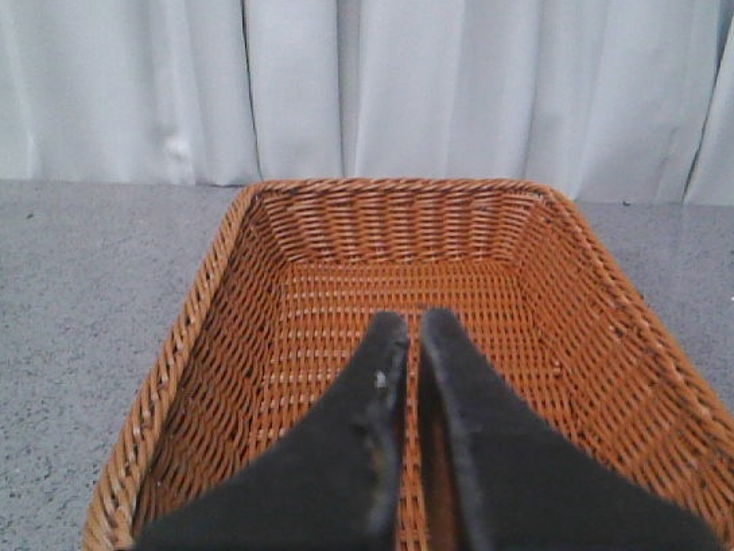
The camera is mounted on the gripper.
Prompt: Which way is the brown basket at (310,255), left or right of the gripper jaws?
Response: left

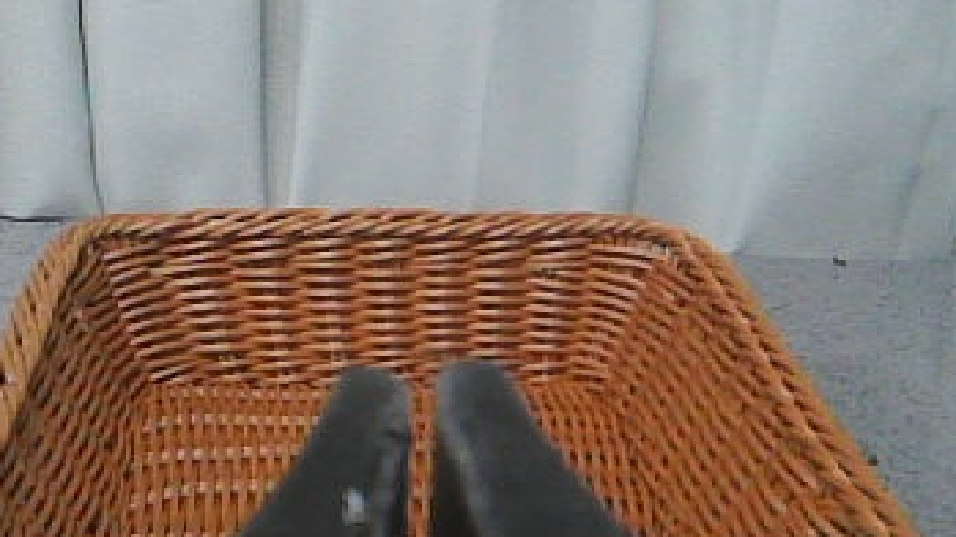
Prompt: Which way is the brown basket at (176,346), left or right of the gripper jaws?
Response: left

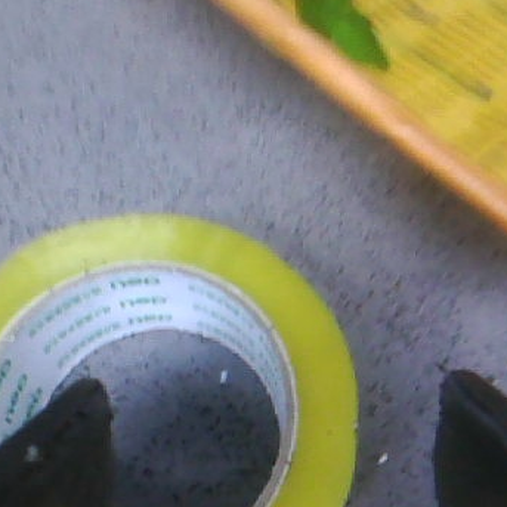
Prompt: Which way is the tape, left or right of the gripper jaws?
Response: left

